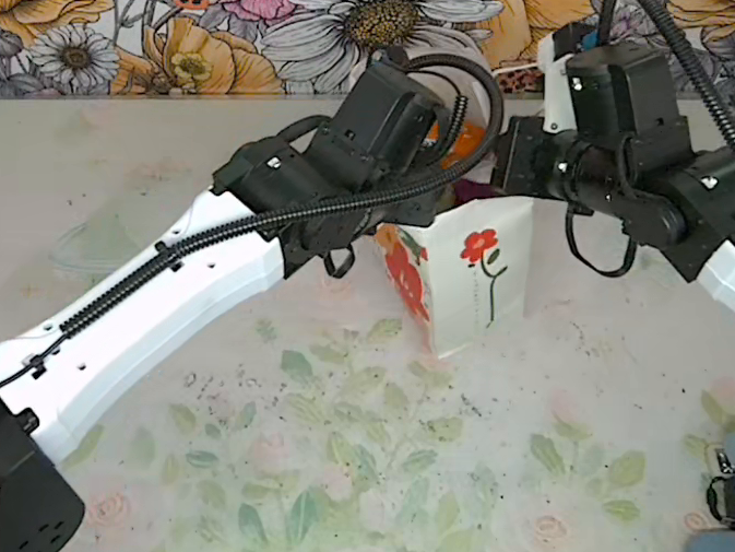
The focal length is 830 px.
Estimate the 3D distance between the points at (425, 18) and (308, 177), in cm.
68.3
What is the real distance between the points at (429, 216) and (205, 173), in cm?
52.2
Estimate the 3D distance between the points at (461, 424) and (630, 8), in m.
0.629
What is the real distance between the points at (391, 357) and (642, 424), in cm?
28.8
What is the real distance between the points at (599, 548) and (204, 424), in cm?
42.9
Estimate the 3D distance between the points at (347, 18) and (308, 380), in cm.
50.2
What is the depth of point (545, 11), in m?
1.158
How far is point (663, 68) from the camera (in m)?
0.559
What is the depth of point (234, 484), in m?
0.872
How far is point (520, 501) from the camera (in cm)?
86.7
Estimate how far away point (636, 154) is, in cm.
56.1
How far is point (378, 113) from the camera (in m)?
0.559
